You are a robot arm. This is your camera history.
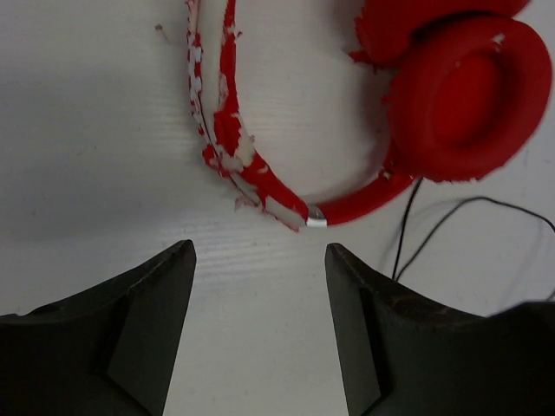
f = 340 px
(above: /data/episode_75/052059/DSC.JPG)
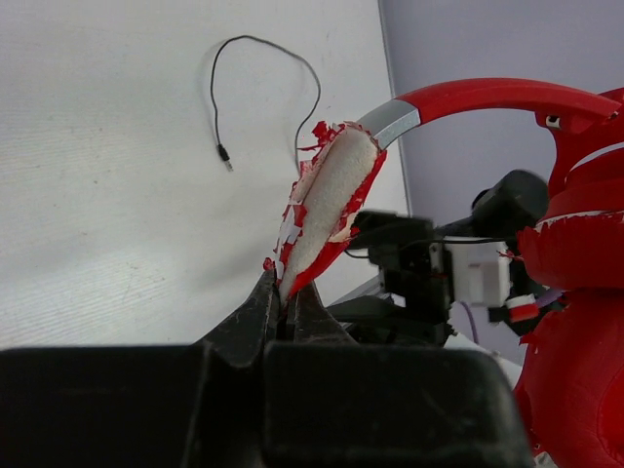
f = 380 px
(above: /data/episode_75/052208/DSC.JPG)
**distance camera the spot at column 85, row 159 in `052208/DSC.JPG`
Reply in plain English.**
The camera is 0.351 m from the spot at column 85, row 159 in `052208/DSC.JPG`.

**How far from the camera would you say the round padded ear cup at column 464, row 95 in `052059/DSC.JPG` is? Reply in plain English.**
I'd say 0.192 m.

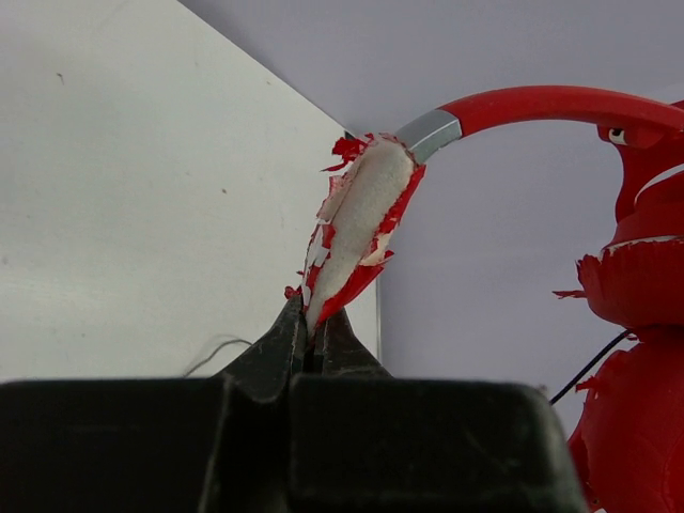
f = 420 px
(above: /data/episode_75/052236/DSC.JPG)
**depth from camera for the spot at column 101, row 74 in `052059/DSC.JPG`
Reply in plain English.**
0.167 m from the camera.

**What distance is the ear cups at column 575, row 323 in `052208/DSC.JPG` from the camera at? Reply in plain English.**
0.142 m or so.

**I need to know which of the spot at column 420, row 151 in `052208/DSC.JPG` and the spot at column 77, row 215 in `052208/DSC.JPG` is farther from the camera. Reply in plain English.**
The spot at column 420, row 151 in `052208/DSC.JPG`, I'd say.

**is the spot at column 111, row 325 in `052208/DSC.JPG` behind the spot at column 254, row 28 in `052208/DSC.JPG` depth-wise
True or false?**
false

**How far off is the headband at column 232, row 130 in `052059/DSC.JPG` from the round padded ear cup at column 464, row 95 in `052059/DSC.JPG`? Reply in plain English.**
The distance is about 0.135 m.

